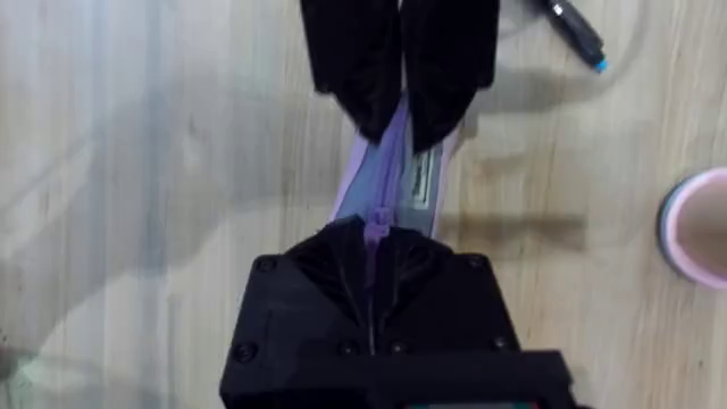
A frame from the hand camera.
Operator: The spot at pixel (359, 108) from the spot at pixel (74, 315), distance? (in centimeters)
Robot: 30.6 centimeters
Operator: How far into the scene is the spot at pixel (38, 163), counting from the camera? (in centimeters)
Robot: 34.3 centimeters
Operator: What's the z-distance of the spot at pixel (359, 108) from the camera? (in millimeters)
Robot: 225 millimeters
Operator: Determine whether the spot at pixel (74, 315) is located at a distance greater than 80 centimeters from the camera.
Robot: No
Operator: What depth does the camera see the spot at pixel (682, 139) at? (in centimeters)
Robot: 29.3 centimeters
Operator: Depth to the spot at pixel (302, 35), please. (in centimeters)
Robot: 31.7 centimeters
